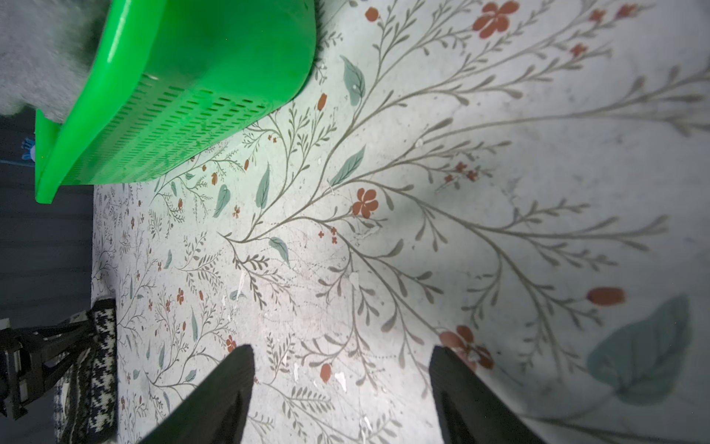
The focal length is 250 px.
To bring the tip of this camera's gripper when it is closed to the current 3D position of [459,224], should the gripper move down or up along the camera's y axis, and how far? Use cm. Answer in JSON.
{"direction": "up", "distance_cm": 4.8}

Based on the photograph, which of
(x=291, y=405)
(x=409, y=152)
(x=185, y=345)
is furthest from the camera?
(x=185, y=345)

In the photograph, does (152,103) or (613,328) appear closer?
(613,328)

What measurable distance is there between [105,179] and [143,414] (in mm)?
279

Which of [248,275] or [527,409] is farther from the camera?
[248,275]

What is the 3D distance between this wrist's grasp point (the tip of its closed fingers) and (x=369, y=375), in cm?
4.4

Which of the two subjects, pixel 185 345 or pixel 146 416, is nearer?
pixel 185 345

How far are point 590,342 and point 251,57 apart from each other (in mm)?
178

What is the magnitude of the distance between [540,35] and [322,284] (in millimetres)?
148

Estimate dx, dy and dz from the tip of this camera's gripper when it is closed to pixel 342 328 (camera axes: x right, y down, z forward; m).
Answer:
(-0.002, 0.008, 0.046)

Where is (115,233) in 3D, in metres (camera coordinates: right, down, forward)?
(-0.412, 0.025, 0.446)

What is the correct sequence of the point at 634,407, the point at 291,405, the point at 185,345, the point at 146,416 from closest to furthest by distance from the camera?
the point at 634,407 < the point at 291,405 < the point at 185,345 < the point at 146,416

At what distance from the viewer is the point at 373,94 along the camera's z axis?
0.138 metres

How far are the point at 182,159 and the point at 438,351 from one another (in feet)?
0.924

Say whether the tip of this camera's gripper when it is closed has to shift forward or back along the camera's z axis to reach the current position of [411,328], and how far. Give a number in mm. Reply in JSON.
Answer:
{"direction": "forward", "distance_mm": 22}

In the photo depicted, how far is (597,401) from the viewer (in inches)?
3.15

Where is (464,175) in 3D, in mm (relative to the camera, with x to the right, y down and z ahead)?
(52, -17, 108)

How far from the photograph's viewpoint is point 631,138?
0.260 ft

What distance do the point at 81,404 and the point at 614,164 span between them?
62.0cm

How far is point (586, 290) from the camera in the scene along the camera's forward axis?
0.273ft

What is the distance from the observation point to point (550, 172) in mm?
91

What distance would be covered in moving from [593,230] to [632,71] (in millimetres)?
49

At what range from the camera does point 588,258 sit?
0.083m

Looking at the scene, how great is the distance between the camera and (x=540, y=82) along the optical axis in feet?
0.308

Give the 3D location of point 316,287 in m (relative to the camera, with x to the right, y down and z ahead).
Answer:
(-0.018, 0.040, 0.155)

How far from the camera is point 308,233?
0.162 meters

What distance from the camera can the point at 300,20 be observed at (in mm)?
138
